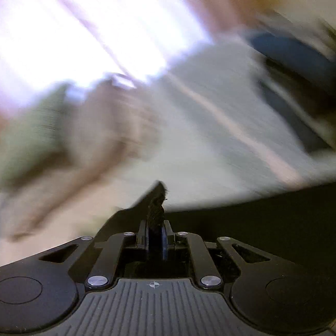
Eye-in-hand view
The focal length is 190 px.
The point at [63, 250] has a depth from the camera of 3 inches.
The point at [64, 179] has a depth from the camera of 18 inches.
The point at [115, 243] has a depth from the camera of 3 inches.
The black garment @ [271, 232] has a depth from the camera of 6 inches.
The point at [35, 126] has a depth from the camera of 16 inches.
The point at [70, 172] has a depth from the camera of 18 inches.
